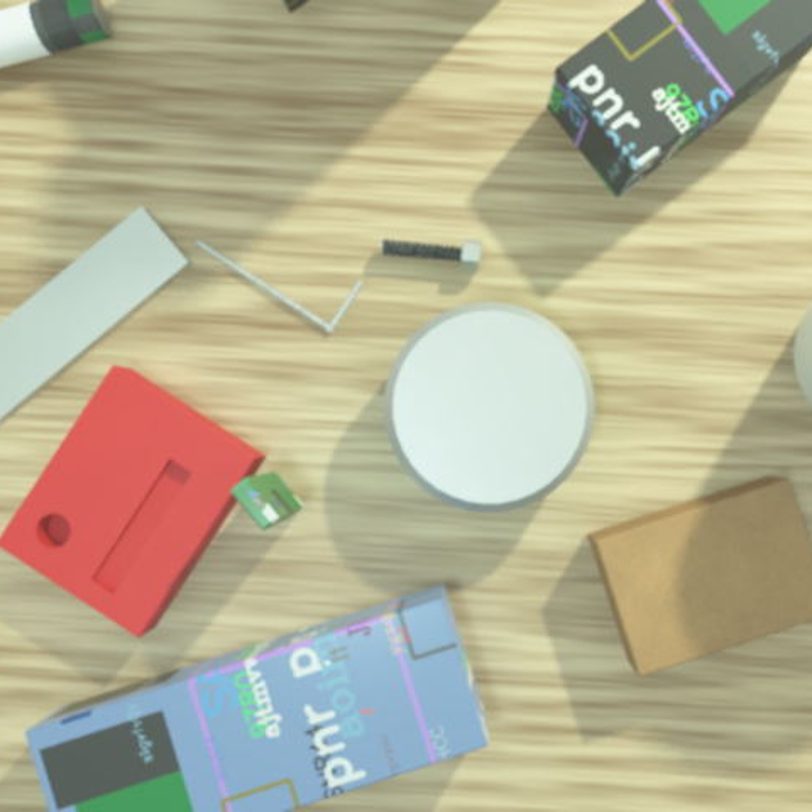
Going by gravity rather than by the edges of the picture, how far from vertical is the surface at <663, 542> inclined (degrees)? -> 90
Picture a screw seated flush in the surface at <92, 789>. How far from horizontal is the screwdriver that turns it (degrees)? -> 90
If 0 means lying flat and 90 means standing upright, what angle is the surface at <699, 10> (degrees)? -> 0
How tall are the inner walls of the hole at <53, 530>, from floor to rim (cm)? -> 1.1
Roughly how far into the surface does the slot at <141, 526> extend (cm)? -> 0.5
